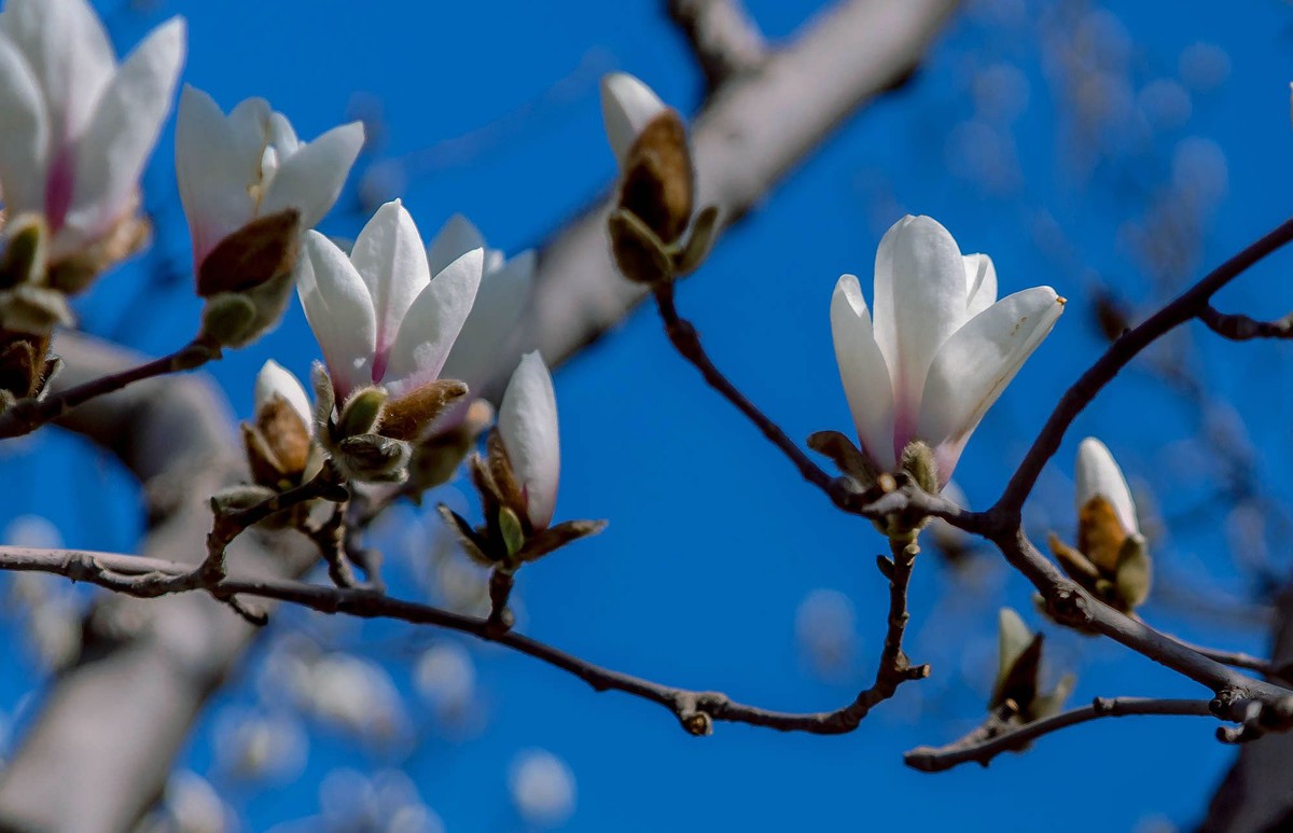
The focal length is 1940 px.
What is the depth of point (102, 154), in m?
0.51
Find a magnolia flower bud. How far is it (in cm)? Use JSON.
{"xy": [931, 343], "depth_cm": 58.4}
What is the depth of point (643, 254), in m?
0.54
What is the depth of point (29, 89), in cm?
49.3
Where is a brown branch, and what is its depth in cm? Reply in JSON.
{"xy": [1024, 734], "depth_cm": 62.2}
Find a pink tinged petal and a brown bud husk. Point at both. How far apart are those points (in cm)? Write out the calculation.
Pink tinged petal: pixel (123, 134), depth ≈ 50.8 cm
Brown bud husk: pixel (252, 255), depth ≈ 53.8 cm
Difference in the image plane ≈ 4.0 cm
Depth difference = 53.8 − 50.8 = 3.0 cm
Total distance = √(difference in the image plane² + depth difference²) = √(4.0² + 3.0²) = 5.0 cm
